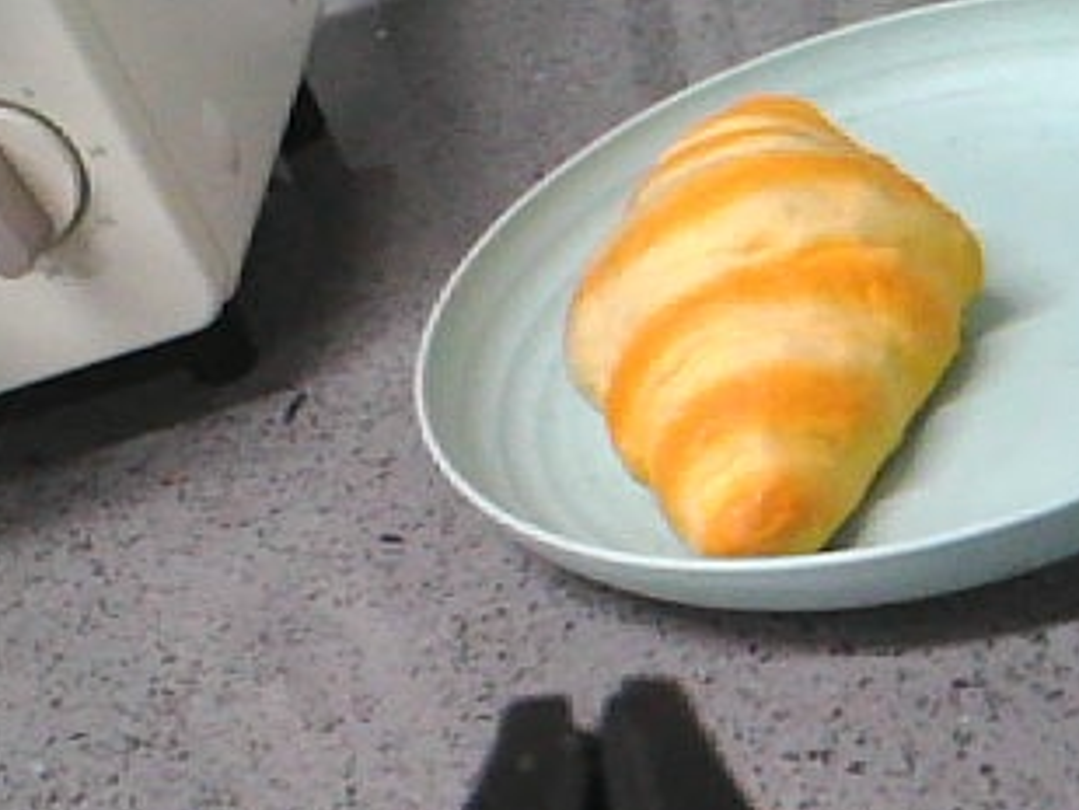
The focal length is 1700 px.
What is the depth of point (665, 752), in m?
0.101
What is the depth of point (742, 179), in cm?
32.2
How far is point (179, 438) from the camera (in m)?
0.423
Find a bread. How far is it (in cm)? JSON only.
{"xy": [769, 315], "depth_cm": 30.4}
